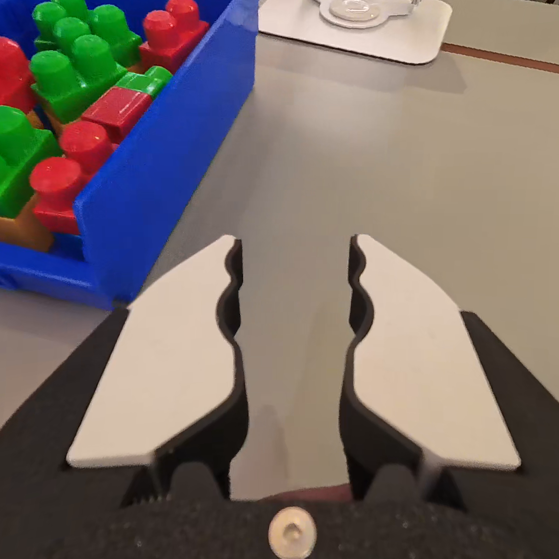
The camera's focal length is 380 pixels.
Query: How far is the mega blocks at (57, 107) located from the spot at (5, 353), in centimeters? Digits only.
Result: 17.4
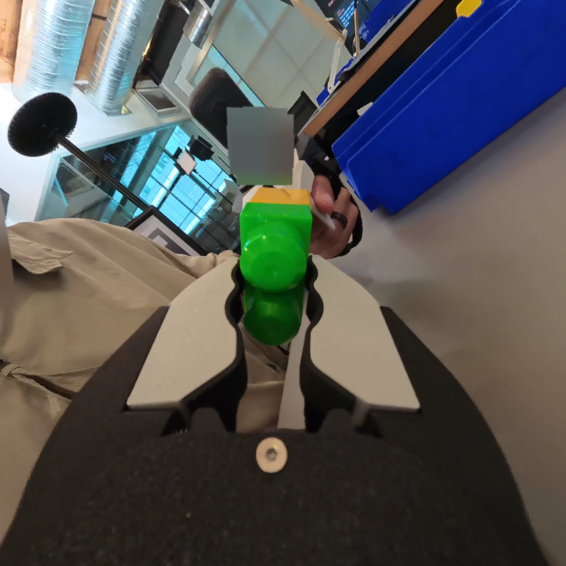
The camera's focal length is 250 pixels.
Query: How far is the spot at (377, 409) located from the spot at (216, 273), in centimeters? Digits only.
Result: 7.8
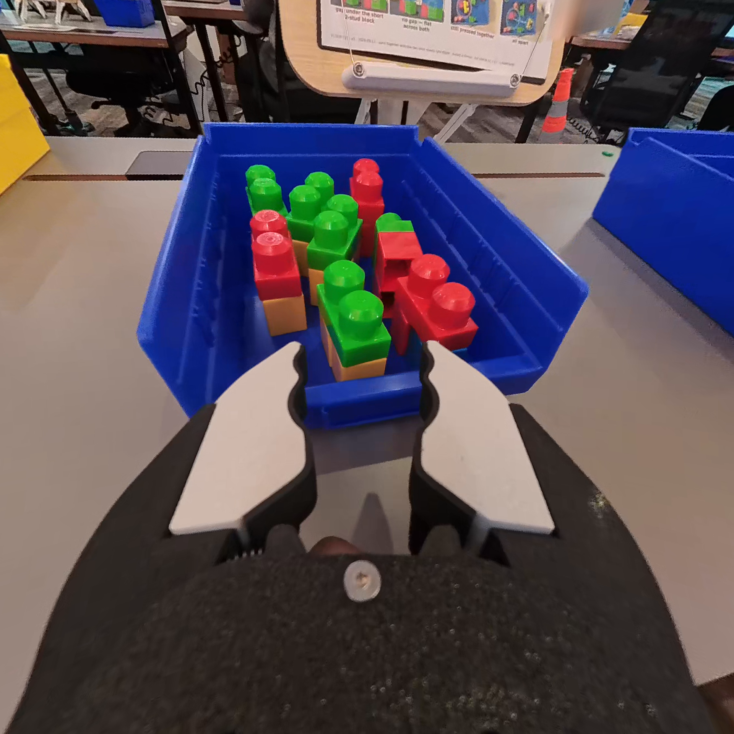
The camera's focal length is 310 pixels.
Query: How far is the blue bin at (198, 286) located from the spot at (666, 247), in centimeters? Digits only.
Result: 47.8
